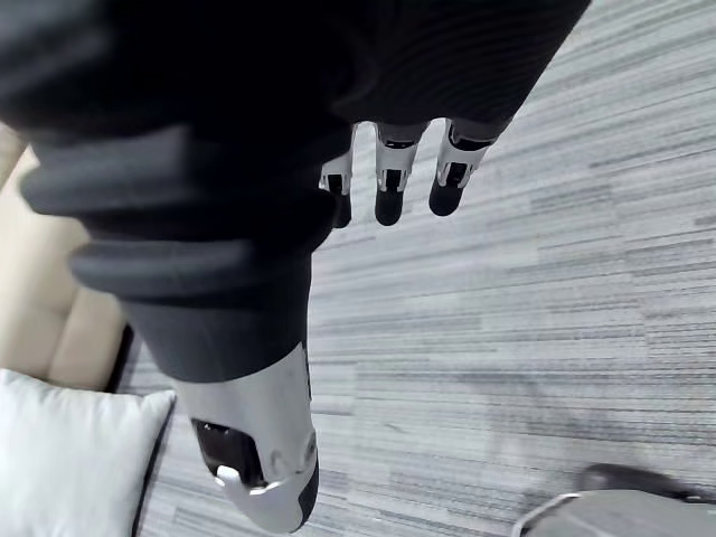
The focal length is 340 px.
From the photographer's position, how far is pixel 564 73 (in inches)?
27.69

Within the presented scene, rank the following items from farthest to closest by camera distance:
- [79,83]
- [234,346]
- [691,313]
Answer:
1. [691,313]
2. [234,346]
3. [79,83]

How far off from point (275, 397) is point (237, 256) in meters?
0.04

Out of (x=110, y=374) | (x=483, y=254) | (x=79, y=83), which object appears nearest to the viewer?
(x=79, y=83)

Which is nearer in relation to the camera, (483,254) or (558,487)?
(558,487)

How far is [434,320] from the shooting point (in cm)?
63.9

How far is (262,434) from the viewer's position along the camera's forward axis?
3.05 inches

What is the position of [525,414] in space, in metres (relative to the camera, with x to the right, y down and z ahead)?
(0.267, 0.201, 0.510)

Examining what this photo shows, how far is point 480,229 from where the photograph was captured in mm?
662

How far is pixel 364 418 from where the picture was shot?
636 millimetres

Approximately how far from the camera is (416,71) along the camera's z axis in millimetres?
63

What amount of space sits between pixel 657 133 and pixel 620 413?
0.47 metres

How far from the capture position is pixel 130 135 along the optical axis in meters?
0.04

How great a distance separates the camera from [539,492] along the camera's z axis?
46.4 cm

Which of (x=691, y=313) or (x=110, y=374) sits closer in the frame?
(x=691, y=313)

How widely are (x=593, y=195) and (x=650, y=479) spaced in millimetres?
431

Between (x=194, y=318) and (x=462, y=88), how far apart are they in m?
0.07

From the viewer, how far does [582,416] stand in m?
0.47

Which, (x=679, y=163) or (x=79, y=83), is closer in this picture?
(x=79, y=83)

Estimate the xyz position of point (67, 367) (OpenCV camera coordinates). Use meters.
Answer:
(-0.799, 0.244, 0.954)

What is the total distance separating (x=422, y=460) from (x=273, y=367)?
1.887 feet

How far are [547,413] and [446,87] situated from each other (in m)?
0.56

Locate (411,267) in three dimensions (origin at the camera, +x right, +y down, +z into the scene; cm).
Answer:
(13.2, -2.9, 71.3)
